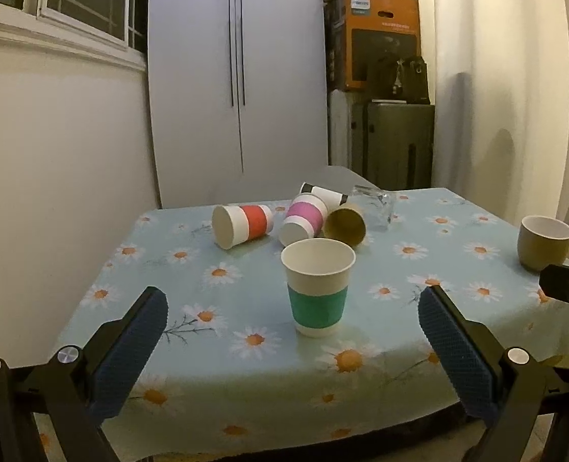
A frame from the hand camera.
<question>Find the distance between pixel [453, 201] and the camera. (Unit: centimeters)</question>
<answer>69.4 centimeters</answer>
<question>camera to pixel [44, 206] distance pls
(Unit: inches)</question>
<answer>26.2 inches</answer>
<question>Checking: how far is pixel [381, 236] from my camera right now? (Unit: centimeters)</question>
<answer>55.1 centimeters</answer>
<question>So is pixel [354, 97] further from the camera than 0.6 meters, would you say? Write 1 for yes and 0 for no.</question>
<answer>1</answer>
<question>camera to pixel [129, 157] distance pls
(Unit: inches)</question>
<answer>53.1 inches</answer>
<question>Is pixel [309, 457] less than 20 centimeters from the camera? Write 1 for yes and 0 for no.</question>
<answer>0</answer>
